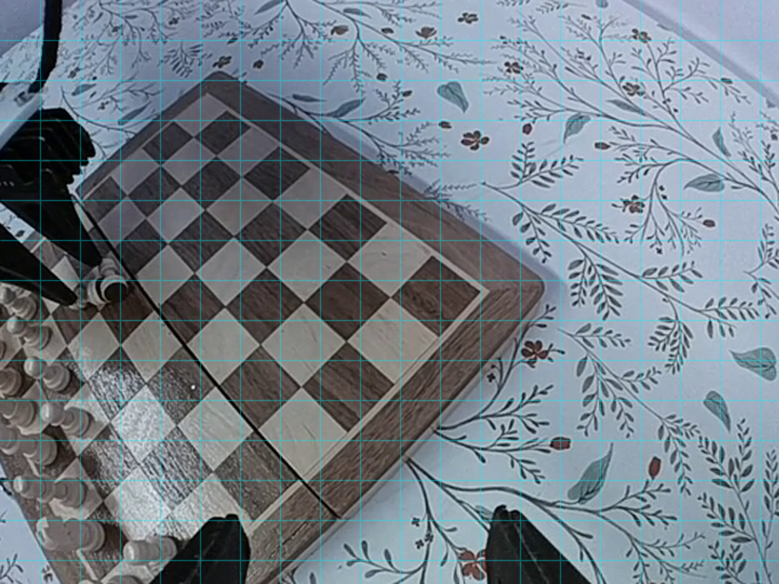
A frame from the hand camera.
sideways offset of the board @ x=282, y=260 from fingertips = left by 39 mm
